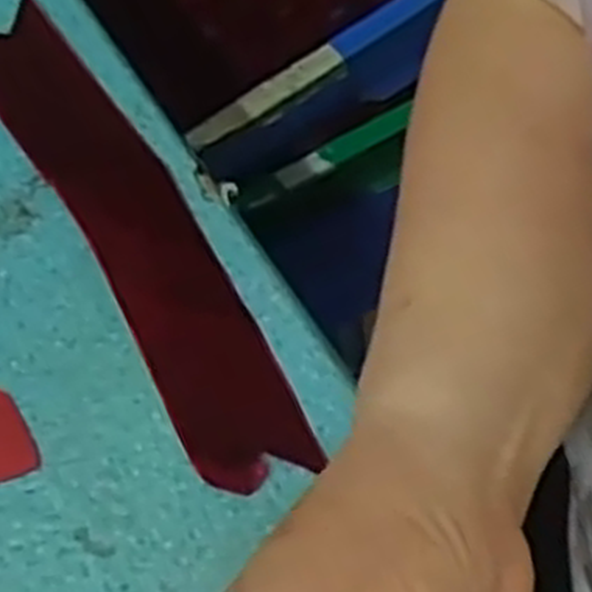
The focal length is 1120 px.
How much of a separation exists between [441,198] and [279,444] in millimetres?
91

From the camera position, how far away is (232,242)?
385 mm

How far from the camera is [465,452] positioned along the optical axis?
0.907 feet

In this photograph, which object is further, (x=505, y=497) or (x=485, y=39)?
(x=485, y=39)

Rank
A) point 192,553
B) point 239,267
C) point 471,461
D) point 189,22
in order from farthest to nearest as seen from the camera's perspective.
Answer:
point 189,22 > point 239,267 > point 192,553 > point 471,461

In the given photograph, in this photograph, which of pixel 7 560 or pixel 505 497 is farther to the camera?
pixel 7 560

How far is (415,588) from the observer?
0.810 ft

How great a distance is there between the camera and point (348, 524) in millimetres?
260

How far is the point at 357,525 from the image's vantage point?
0.852ft

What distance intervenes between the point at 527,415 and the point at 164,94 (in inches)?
18.21

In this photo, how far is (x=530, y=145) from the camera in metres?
0.320

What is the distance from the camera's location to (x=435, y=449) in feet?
0.903

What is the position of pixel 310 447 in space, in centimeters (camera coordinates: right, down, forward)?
(0.5, 4.7, 34.8)

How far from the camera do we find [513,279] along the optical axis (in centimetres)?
29.7

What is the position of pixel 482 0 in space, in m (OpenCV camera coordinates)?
(0.057, -0.090, 0.350)

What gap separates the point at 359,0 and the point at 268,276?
1.244 ft

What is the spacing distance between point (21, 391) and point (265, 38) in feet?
1.390

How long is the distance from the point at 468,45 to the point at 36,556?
0.672ft

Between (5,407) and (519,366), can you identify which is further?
(5,407)

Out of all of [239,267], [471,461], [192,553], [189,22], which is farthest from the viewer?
[189,22]

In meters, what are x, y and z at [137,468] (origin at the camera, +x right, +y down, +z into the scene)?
(-0.050, 0.054, 0.348)

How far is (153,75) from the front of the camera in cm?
70.6

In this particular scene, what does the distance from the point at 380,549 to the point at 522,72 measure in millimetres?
149
